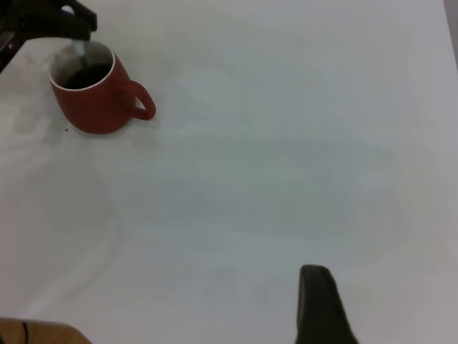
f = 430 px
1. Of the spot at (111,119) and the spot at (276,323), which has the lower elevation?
the spot at (276,323)
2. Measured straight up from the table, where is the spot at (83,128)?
approx. 15 mm
